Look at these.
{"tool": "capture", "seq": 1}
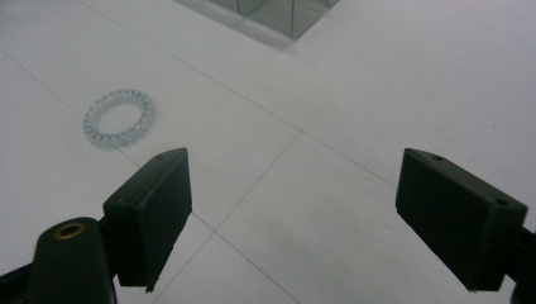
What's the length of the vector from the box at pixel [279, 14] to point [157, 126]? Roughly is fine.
0.16 m
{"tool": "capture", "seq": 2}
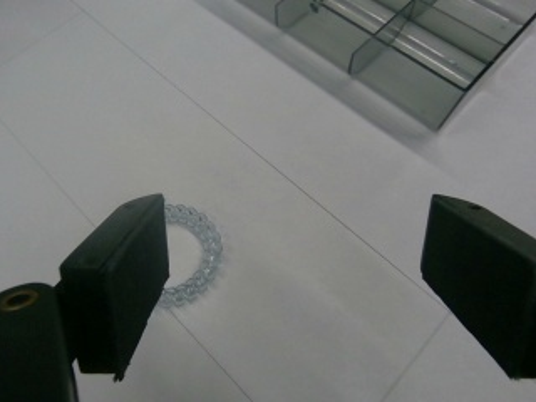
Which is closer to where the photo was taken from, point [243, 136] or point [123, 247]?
Point [123, 247]
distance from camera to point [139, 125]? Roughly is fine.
0.22 m
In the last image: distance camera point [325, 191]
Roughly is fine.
0.20 m
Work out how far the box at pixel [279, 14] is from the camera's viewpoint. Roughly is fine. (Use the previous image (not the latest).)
0.27 m
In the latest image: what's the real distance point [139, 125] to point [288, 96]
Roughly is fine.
0.09 m
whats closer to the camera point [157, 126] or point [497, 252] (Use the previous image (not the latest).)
Point [497, 252]
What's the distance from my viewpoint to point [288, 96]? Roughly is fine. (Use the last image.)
0.22 m
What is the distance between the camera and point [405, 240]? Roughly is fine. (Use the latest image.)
0.19 m
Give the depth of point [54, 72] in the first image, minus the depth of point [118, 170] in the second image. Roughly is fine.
0.04 m
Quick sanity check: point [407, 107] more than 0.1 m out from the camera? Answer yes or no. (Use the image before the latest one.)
Yes
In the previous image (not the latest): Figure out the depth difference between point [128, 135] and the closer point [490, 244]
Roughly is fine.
0.14 m
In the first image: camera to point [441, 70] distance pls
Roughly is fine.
0.23 m
